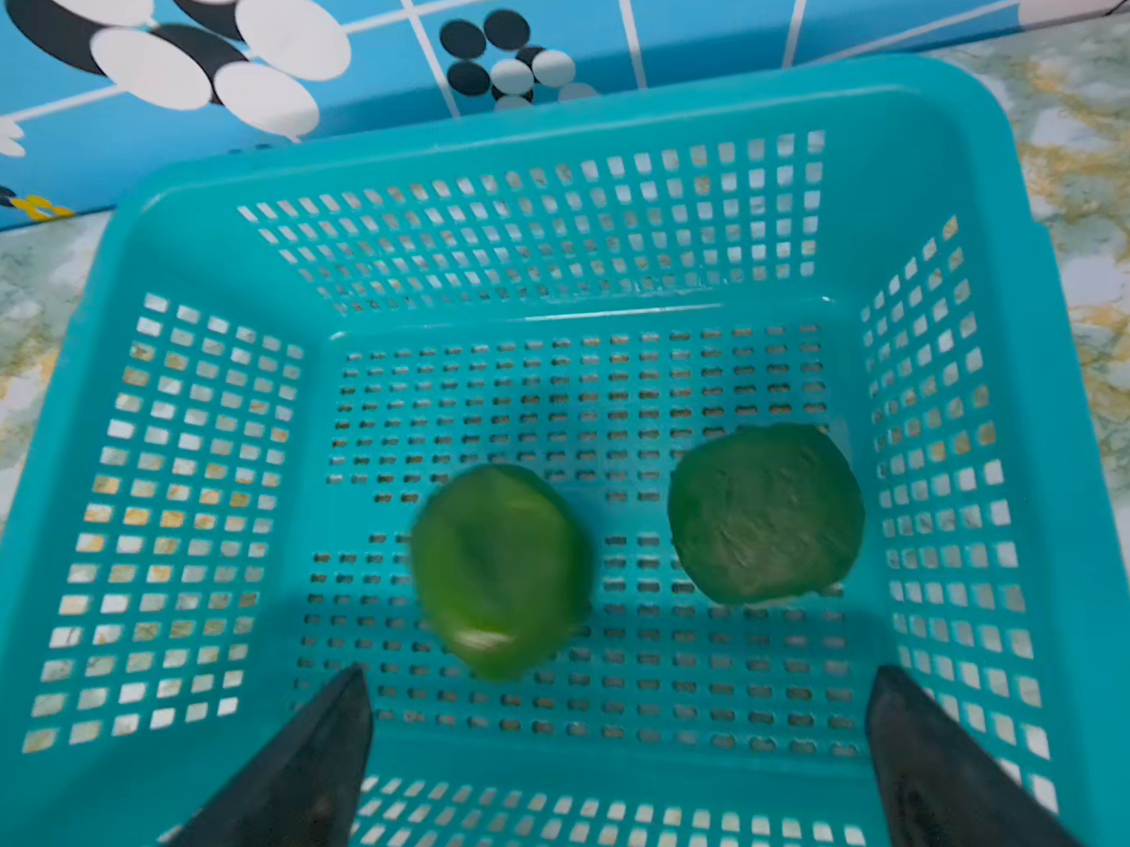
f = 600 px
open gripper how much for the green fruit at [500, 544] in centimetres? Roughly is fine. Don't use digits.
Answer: seven centimetres
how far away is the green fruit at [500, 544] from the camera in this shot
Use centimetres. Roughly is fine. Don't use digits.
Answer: twenty-three centimetres
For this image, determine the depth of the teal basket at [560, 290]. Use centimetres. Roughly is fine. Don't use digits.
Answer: thirty centimetres
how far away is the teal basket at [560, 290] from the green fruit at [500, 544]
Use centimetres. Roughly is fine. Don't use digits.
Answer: twelve centimetres
